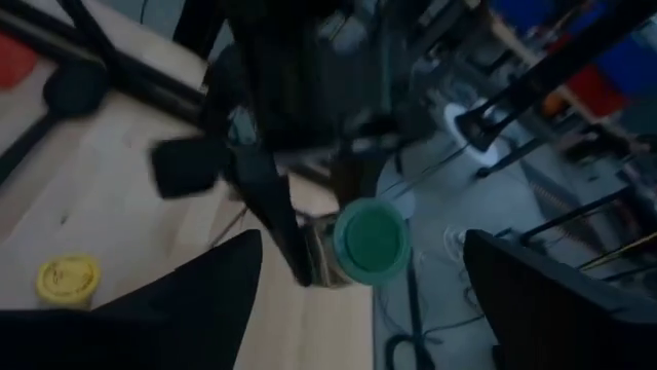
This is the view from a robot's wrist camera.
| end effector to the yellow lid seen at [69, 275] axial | 16.4 cm |
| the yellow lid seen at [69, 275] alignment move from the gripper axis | Left 25.7 cm, then down 13.1 cm |
